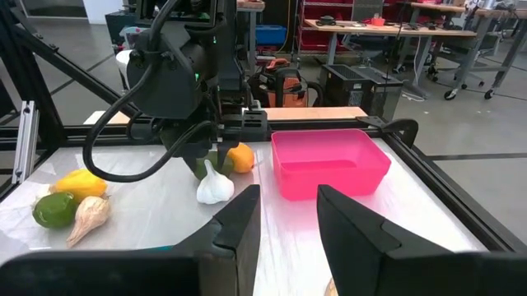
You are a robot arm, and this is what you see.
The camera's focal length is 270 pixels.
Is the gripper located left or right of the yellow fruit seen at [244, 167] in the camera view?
Right.

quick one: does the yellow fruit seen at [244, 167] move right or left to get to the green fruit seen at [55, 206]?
Left.

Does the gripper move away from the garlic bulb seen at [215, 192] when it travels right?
Yes.

